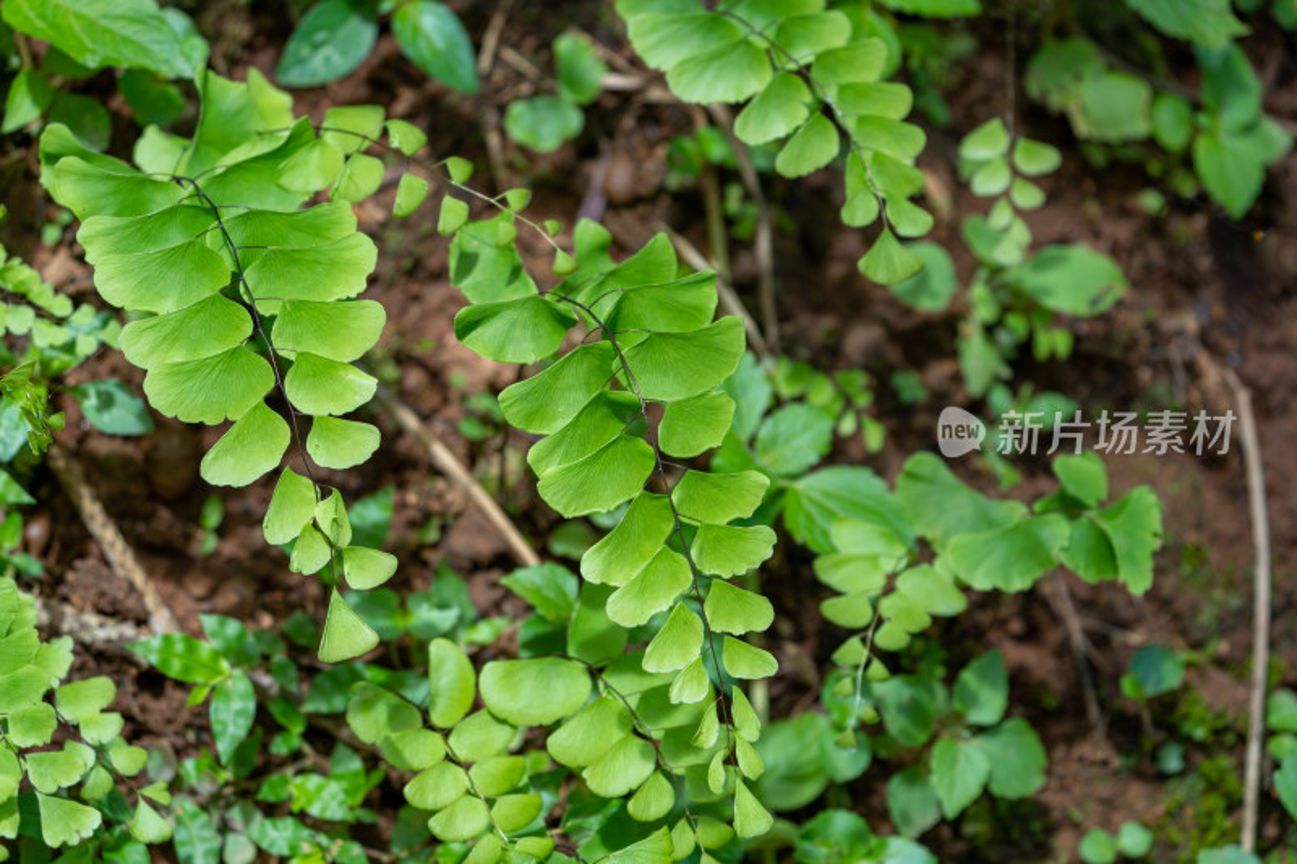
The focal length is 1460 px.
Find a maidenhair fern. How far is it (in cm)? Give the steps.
Position in the image: (655, 537)
Edge pixels: (577, 226), (684, 853)
Size in the image = √((684 − 577)² + (853 − 226)²) = 636 px
True size ≈ 16.5 cm
Distance = focal length × true size / size in the image = 1460 × 16.5 / 636 = 37.9 cm
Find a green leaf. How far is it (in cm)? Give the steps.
Position in the image: (109, 188)
Edge pixels: (54, 175), (177, 201)
Size in the image = √((177 − 54)² + (201 − 175)²) = 126 px
True size ≈ 3.4 cm
Distance = focal length × true size / size in the image = 1460 × 3.4 / 126 = 39.4 cm
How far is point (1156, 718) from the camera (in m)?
0.57
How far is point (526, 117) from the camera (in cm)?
55.0
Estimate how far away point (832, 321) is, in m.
0.58
